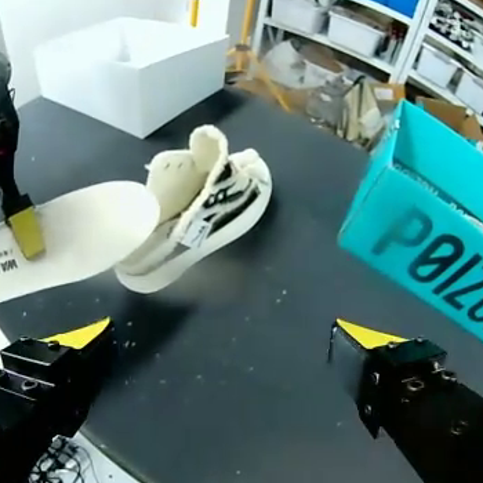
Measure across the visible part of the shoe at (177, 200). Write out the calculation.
True size ≈ 13.1 cm
Opposite edges: (151, 161), (212, 252)
Size in the image = √((212 − 151)² + (252 − 161)²) = 110 px
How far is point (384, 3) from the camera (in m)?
1.34
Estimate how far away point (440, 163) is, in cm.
45.9
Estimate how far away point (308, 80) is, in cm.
210.6
